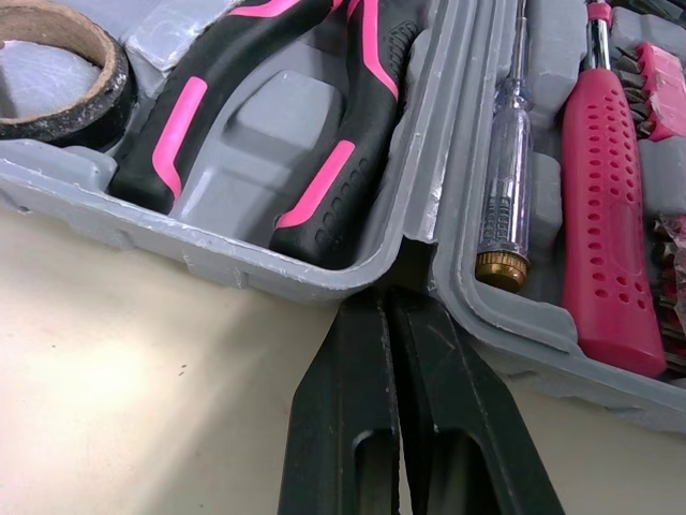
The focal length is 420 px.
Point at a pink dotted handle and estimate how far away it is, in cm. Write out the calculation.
Location: (607, 205)
Opposite edges: (563, 198), (641, 188)
Apparent span = sqrt((641 - 563)^2 + (198 - 188)^2) = 79 px
Physical span: about 1.9 cm
Distance from the camera = focal length * physical span / apparent span = 420 * 1.9 / 79 = 10.1 cm
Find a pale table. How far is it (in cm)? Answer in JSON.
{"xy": [139, 398], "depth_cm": 8.7}
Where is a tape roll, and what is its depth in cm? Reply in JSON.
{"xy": [64, 64], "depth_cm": 9.5}
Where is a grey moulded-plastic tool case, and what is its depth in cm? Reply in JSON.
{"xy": [193, 252], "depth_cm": 7.9}
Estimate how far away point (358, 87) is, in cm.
10.2
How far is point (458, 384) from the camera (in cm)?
6.2
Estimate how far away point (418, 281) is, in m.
0.090
